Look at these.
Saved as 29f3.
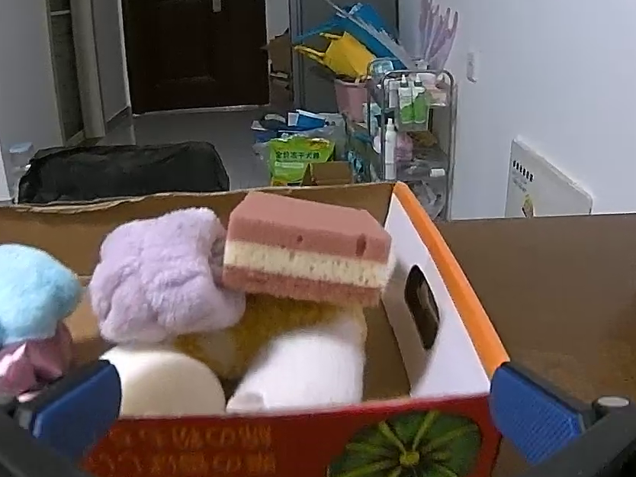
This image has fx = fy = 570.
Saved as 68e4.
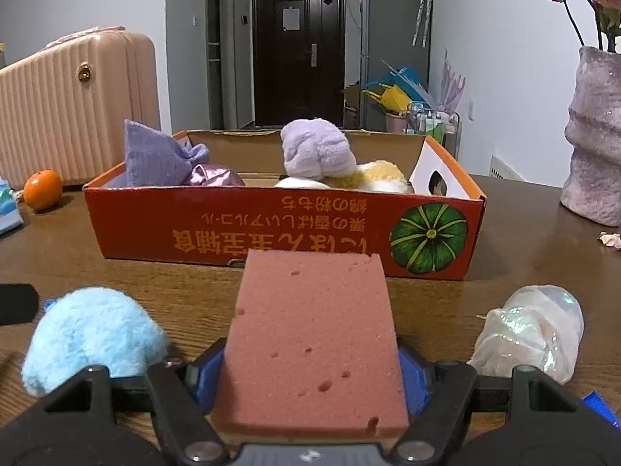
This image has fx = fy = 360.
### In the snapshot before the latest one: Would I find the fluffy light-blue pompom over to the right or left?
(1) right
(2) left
(2)

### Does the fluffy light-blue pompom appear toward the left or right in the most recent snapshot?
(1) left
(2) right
(1)

